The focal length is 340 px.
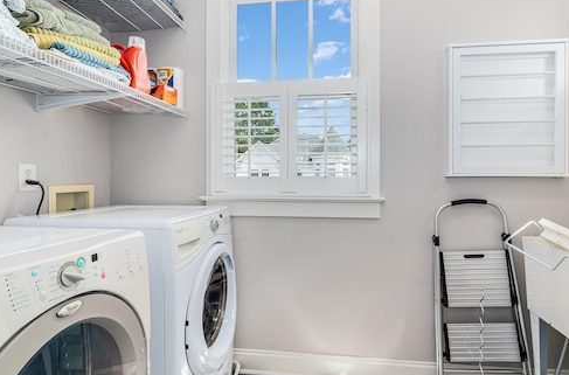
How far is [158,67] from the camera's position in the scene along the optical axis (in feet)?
6.66

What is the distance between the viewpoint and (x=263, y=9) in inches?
79.4

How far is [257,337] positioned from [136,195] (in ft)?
3.53

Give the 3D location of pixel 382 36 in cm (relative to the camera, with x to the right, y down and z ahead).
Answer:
(53, -80, 181)

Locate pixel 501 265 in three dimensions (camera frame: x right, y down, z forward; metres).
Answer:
(1.10, 0.39, 1.71)

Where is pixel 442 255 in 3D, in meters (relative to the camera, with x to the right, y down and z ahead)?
(0.81, 0.35, 1.75)

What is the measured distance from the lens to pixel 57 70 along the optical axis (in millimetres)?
1145

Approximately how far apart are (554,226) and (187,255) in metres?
1.44

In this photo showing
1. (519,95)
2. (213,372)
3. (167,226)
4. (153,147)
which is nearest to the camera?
(167,226)

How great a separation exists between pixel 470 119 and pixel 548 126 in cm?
38

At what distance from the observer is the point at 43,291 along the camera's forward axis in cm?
71

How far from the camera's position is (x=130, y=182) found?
2.05 metres

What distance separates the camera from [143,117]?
2042 mm

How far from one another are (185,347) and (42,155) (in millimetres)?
1083

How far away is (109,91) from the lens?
1480mm

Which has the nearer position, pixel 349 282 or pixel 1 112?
pixel 1 112

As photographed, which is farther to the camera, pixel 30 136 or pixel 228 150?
pixel 228 150

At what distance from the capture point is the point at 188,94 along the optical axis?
201 centimetres

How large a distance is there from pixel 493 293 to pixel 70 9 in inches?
102

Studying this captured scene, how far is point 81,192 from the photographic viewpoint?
1841mm

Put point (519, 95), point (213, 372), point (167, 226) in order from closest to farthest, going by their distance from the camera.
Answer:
1. point (167, 226)
2. point (213, 372)
3. point (519, 95)

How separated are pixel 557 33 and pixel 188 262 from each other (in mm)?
2055

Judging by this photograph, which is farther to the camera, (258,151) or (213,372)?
(258,151)
